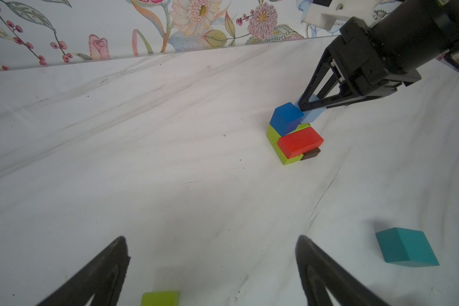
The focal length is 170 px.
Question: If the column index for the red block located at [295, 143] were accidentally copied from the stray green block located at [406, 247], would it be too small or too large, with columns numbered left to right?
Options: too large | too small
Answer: too large

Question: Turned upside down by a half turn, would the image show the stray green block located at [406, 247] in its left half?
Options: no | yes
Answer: yes

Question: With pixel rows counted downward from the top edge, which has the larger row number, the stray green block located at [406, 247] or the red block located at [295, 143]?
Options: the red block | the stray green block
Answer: the stray green block

